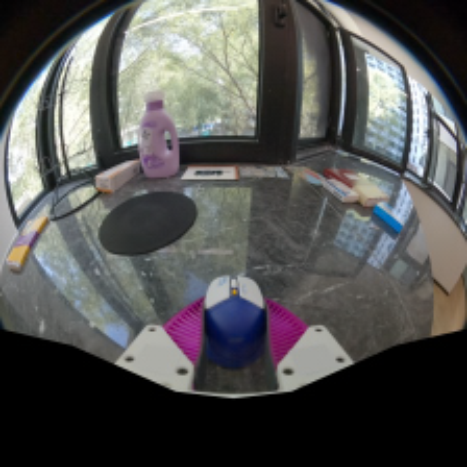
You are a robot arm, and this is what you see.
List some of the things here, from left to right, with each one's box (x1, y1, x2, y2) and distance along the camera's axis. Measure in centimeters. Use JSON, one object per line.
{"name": "cream colored box", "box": [96, 161, 140, 194], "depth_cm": 43.9}
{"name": "round black mat", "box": [100, 192, 196, 254], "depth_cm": 32.8}
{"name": "purple detergent bottle", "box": [138, 92, 179, 177], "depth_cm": 47.0}
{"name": "white card", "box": [181, 167, 238, 179], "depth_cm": 52.6}
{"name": "red box", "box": [323, 169, 361, 188], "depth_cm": 50.0}
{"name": "cream colored box", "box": [352, 181, 390, 206], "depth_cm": 41.3}

